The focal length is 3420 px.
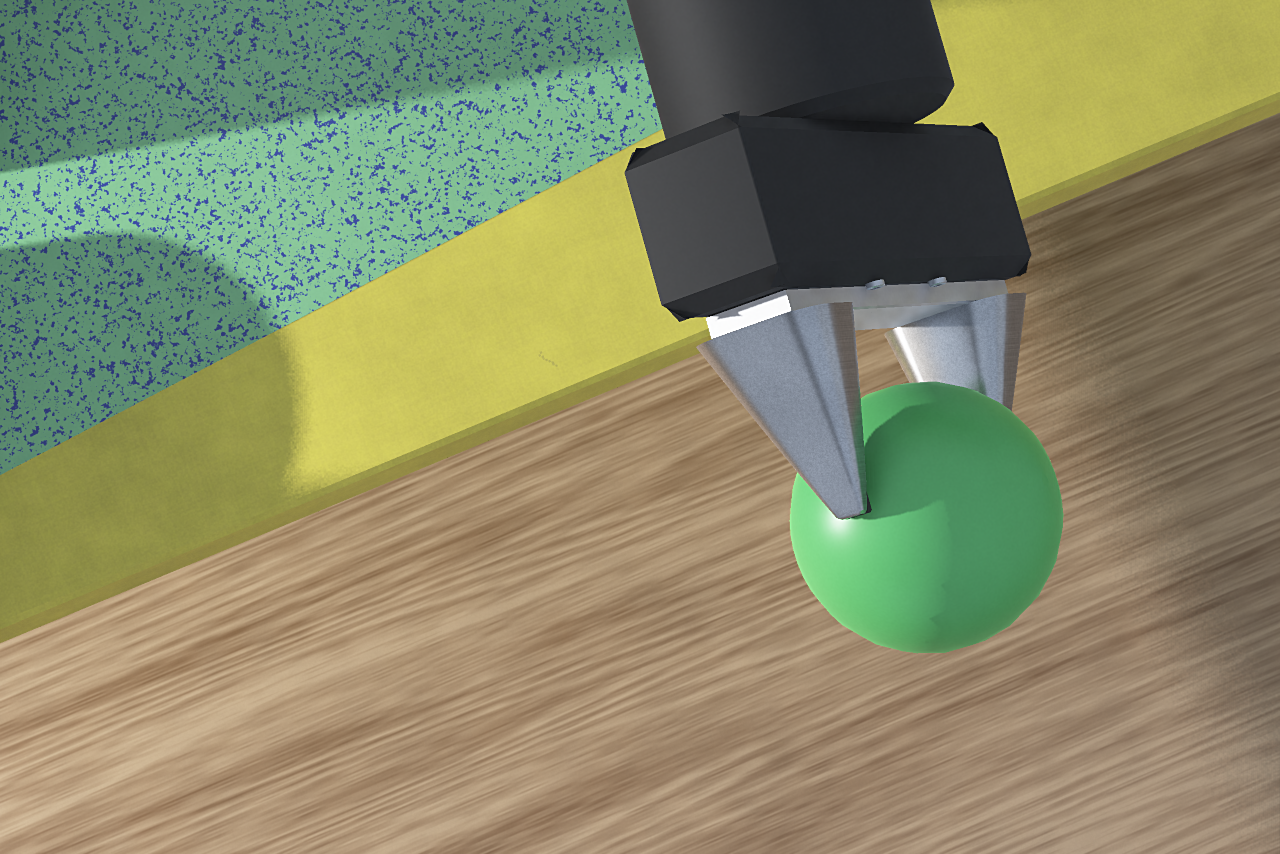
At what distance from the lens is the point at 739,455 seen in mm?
1784

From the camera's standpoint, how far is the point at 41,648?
5.773ft

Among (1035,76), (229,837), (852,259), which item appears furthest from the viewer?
(229,837)

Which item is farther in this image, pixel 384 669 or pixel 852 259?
pixel 384 669

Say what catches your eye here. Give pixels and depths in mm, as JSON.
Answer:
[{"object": "ball", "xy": [935, 522], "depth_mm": 808}]

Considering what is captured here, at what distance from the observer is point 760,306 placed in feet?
2.60

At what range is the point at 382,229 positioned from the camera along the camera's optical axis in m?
1.13

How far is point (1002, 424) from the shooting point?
2.701 feet

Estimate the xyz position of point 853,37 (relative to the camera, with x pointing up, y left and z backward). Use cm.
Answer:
(9.3, -5.1, -81.8)

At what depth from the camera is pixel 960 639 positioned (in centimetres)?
82.6

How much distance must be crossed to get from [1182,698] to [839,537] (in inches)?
38.76

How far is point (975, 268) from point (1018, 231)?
0.093ft

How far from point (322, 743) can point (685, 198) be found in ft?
3.29

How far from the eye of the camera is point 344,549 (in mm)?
1772

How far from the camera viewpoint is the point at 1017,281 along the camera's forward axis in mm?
1803

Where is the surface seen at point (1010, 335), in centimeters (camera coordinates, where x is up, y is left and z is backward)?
(2.3, -9.5, -87.6)

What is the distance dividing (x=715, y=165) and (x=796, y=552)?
4.19 inches

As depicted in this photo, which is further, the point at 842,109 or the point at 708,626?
the point at 708,626
